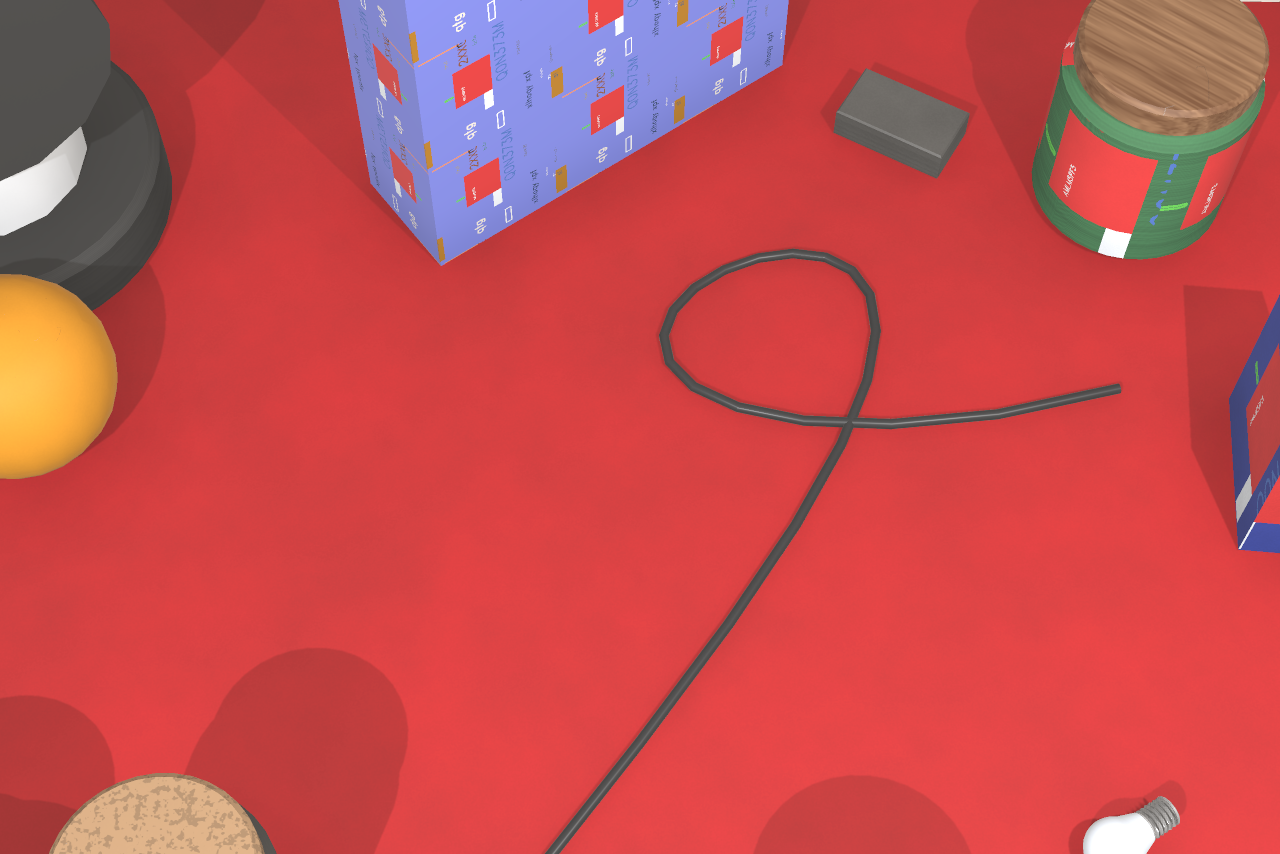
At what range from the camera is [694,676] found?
763 mm

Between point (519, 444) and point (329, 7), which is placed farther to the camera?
point (329, 7)

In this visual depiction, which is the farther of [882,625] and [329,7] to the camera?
[329,7]

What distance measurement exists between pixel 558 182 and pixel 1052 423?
0.751 feet

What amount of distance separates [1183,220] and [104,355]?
0.432 meters

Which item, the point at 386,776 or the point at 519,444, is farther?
the point at 519,444

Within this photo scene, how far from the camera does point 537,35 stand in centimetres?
78.4

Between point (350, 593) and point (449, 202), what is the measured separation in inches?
6.46

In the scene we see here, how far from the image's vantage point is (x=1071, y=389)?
831mm

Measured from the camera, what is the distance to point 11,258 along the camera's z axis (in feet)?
2.686

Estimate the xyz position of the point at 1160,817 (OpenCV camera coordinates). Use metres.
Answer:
(0.183, 0.138, 0.724)

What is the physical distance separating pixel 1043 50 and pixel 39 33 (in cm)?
43.9

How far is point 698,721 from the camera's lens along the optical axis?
2.486ft

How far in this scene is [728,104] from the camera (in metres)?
0.905

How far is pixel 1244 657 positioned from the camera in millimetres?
772

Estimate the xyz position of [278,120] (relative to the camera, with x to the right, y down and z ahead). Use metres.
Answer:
(-0.158, -0.134, 0.899)

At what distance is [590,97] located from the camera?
32.98 inches

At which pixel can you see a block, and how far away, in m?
[901, 123], 0.880 m
